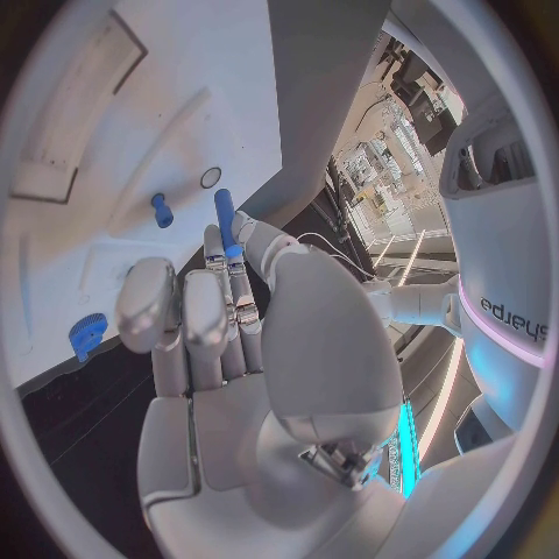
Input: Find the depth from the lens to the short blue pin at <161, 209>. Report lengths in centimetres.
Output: Looks like 9.5 cm.
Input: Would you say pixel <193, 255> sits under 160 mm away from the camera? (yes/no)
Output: no
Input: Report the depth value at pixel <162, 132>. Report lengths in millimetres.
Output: About 64 mm.
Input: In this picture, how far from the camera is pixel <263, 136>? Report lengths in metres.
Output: The depth is 0.138 m.
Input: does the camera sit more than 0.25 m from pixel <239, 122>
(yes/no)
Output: no
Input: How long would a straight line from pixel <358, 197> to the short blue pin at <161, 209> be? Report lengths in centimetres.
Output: Roughly 348.7 cm in a straight line.
